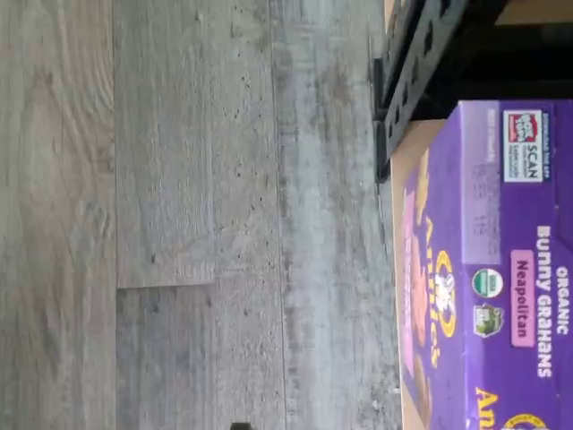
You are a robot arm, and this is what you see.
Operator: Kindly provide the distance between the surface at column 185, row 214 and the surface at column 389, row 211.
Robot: About 176 mm, straight-line.
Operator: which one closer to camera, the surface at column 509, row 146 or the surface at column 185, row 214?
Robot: That's the surface at column 509, row 146.
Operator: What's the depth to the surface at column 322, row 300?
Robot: About 458 mm from the camera.
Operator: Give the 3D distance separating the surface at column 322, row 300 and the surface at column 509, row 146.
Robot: Just about 291 mm.
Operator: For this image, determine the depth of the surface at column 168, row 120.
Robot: Depth: 481 mm.
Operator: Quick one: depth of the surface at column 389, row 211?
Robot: 463 mm from the camera.
